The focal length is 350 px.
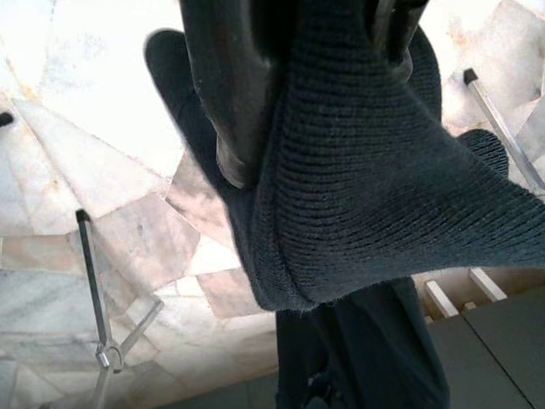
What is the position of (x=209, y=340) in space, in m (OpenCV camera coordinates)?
(-0.225, 0.484, 1.245)

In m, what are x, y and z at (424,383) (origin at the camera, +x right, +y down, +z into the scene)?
(0.168, 0.198, 0.383)

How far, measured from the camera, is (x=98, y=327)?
79.0 centimetres

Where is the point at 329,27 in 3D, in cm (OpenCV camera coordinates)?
(1.0, -3.0, 5.9)

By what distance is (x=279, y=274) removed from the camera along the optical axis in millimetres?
74

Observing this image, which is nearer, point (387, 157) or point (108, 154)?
point (387, 157)

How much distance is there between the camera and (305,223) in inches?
2.56

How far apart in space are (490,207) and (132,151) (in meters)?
0.85

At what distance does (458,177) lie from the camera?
2.50 inches

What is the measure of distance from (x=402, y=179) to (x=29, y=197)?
0.97 meters

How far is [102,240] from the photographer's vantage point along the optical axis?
931 millimetres

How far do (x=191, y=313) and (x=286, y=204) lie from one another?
1179 millimetres

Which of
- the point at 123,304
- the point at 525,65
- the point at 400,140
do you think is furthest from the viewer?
the point at 123,304

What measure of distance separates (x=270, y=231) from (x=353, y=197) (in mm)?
18

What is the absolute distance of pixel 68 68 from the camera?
27.69 inches

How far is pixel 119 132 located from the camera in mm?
789

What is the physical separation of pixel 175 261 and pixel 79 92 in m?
0.50

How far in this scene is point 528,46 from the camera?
0.87 meters

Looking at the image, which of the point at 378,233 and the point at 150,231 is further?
the point at 150,231

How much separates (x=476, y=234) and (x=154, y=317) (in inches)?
43.07

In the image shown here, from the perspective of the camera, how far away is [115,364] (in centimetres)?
77.8

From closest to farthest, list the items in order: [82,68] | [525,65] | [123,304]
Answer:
[82,68]
[525,65]
[123,304]

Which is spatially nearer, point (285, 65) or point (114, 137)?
point (285, 65)
